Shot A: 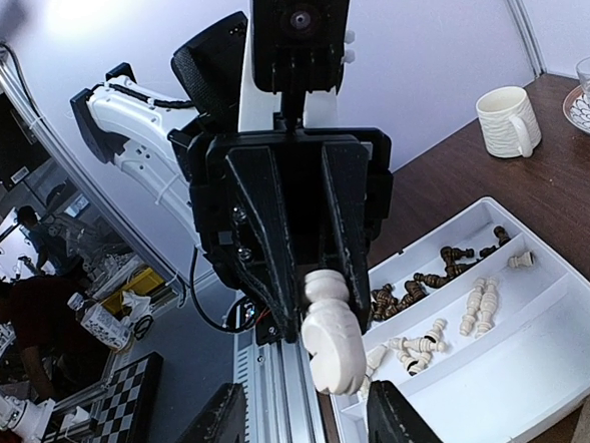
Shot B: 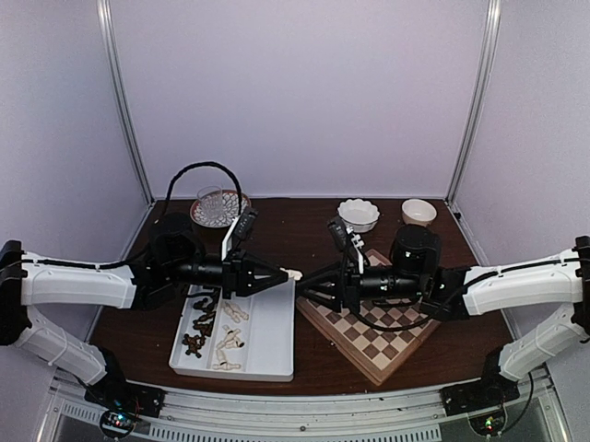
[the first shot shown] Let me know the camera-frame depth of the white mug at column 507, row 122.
425 millimeters
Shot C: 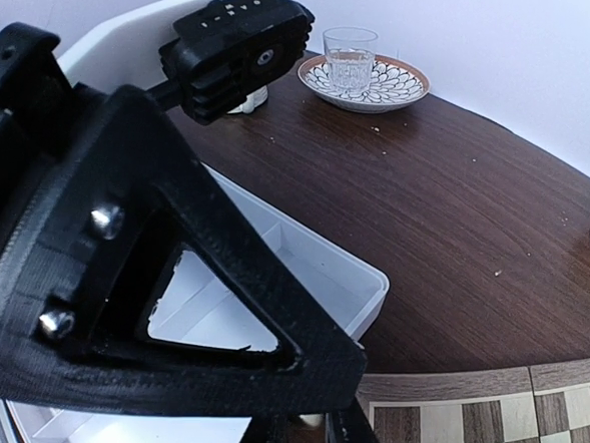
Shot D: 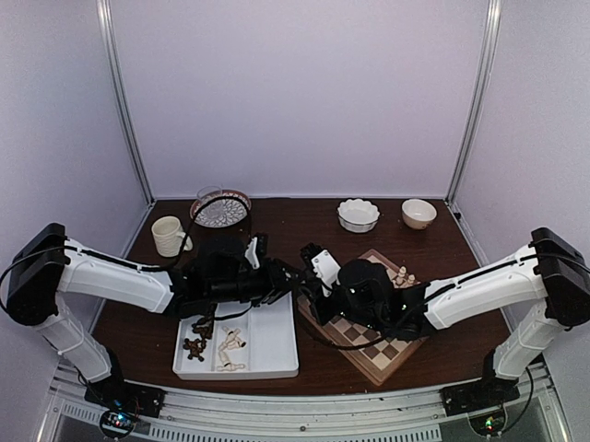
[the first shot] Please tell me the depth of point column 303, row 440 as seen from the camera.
322 millimeters
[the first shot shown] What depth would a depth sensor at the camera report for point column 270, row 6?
104 millimeters
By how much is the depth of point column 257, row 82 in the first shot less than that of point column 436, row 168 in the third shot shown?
254 millimeters
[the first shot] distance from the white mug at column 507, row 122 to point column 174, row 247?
704 millimeters
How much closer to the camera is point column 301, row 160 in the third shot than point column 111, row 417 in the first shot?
93 millimeters
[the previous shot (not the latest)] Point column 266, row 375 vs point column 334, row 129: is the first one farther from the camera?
No
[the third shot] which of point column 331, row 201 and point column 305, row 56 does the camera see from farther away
Point column 305, row 56
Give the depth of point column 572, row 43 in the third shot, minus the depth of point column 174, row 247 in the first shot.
-418 millimeters
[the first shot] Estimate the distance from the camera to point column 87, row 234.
896 millimeters
